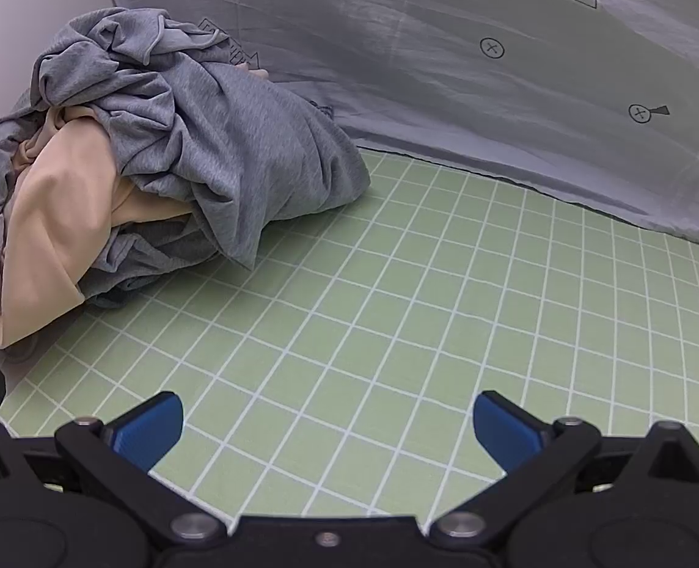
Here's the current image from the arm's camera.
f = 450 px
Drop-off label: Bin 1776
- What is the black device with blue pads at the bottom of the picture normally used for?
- Gripping and picking things up
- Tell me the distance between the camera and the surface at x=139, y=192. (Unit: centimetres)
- I'd say 36.5 cm.
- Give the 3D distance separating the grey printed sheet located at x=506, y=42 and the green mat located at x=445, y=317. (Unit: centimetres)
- I get 33.0 cm.
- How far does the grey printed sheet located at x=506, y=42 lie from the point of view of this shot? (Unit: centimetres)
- 45.7 cm from the camera.
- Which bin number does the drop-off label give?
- Bin 1776
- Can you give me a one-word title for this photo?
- Laundry
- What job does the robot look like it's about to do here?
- It seems to be getting ready to pick up or sort a pile of fabric.
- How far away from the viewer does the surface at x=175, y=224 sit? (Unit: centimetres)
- Estimated at 40.3 cm.
